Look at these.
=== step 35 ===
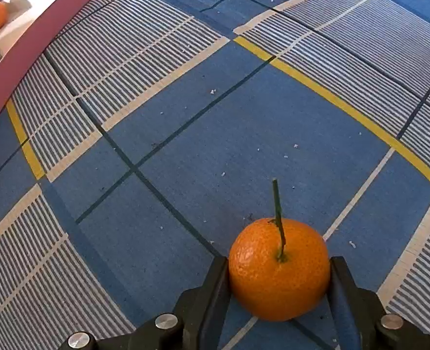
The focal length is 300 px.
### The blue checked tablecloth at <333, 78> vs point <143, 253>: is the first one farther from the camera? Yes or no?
yes

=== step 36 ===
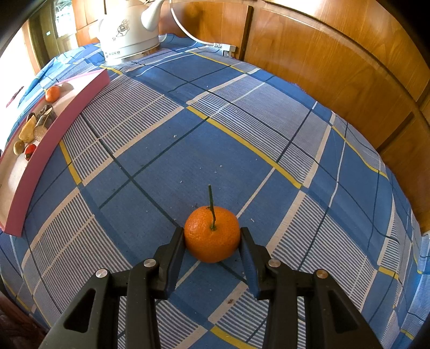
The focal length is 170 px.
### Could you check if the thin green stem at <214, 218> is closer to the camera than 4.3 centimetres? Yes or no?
no

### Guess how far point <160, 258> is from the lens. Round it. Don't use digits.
eight centimetres

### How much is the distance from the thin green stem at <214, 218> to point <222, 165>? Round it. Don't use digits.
seven centimetres

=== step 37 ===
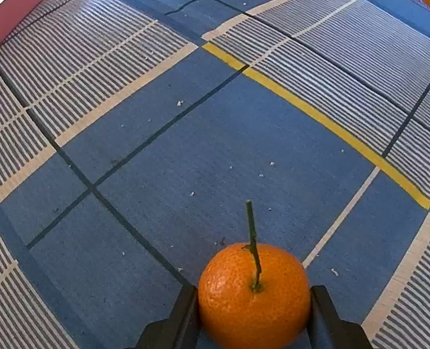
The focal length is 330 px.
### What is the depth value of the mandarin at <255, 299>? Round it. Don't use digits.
ten centimetres

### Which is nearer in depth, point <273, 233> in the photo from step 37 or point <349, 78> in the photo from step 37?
point <273, 233> in the photo from step 37

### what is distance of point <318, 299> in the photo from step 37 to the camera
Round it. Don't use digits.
ten centimetres

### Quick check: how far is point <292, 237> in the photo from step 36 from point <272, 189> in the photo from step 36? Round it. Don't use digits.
five centimetres

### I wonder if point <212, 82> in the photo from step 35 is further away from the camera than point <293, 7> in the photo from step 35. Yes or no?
no

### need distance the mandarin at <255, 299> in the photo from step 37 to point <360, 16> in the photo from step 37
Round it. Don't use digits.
twenty-four centimetres

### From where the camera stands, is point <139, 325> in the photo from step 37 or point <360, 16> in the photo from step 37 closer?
point <139, 325> in the photo from step 37

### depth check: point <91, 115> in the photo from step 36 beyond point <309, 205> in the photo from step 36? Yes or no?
yes

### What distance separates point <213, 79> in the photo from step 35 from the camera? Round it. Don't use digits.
eighteen centimetres

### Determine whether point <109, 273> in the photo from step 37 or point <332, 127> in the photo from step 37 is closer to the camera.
point <109, 273> in the photo from step 37

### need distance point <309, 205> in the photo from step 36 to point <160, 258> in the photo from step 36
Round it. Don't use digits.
fifteen centimetres

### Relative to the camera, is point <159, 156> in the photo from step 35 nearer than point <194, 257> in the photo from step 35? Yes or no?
no

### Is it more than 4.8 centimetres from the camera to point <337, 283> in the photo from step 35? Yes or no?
yes

